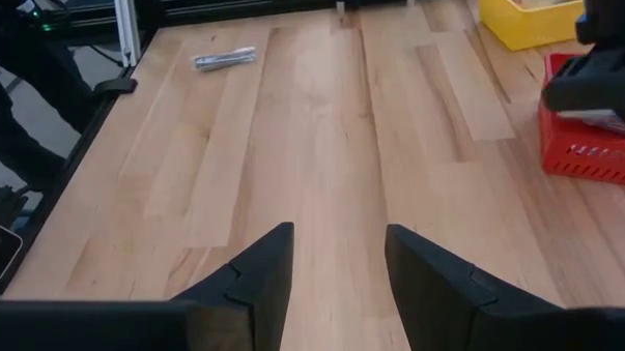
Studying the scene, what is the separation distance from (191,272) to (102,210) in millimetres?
129

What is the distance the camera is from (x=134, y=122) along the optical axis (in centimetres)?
41.2

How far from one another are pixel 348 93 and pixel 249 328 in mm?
364

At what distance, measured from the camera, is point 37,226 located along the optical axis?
1.061 ft

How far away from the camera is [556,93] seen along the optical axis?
21.2cm

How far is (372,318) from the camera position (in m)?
0.237

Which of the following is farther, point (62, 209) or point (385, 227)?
point (62, 209)

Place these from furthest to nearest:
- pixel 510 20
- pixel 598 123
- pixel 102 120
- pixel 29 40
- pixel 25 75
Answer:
pixel 29 40 → pixel 25 75 → pixel 102 120 → pixel 510 20 → pixel 598 123

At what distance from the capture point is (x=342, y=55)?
44.7cm

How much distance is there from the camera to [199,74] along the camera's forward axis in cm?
46.0

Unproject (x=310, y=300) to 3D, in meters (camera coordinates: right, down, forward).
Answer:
(-0.001, 0.094, 0.251)

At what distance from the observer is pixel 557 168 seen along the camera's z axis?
0.285 meters

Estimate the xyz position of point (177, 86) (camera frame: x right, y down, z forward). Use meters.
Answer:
(-0.179, -0.119, 0.448)

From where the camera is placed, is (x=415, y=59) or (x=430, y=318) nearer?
(x=430, y=318)

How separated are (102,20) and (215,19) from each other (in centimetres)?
19.9

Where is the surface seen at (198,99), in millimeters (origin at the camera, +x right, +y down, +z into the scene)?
(-144, -95, 424)

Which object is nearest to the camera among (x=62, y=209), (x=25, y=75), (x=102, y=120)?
(x=62, y=209)

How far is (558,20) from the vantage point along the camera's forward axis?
371mm

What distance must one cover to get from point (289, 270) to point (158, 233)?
0.822 feet

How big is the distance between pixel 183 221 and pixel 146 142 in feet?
0.429

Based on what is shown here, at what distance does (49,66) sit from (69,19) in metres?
0.121

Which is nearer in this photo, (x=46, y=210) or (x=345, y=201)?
(x=345, y=201)

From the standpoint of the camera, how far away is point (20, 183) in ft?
1.125
